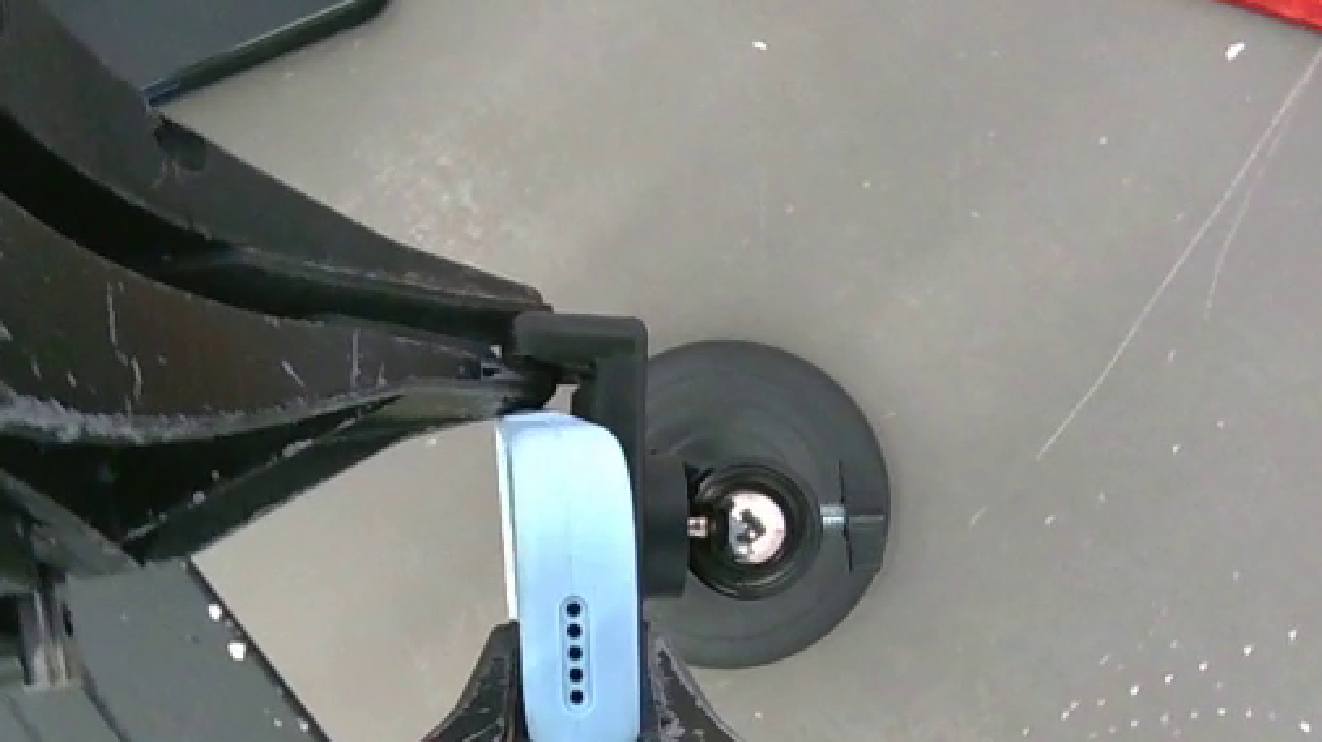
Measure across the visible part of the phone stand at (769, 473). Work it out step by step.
True size ≈ 10.9 cm
Opposite edges: (765, 346), (777, 660)
Size in pixels = sqrt((777 - 765)^2 + (660 - 346)^2) = 314 px
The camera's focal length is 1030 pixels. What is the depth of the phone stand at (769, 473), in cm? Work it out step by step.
Depth = focal length * true size / size in pixels = 1030 * 10.9 / 314 = 35.8 cm
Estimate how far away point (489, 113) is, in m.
0.377
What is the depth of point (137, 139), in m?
0.117
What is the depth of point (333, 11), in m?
0.374
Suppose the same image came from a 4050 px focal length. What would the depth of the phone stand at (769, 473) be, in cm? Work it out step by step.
Depth = focal length * true size / size in pixels = 4050 * 10.9 / 314 = 140.6 cm
